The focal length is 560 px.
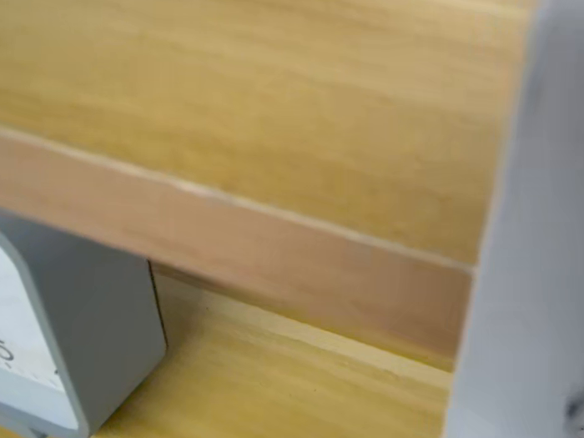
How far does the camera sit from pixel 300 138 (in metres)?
0.069

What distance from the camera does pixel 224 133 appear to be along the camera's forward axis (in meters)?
0.070

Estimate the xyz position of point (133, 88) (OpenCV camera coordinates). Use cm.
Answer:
(-1.8, -1.5, 7.7)

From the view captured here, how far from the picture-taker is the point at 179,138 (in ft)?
0.229

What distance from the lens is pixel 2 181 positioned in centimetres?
7.6

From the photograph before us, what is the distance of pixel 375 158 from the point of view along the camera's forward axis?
2.60 inches

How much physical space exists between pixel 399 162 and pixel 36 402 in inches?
7.98

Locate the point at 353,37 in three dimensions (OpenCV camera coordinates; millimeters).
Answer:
(10, -25, 86)

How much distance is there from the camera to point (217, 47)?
8.4 centimetres

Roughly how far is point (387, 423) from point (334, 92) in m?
0.177

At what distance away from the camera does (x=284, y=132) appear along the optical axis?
7.0 cm

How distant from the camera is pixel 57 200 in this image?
0.240 feet

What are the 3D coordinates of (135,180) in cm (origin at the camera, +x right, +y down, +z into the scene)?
(-1.6, -0.4, 6.5)

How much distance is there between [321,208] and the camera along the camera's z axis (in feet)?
0.201

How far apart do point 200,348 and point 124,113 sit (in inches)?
7.96

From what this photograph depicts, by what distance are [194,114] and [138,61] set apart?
0.56 inches
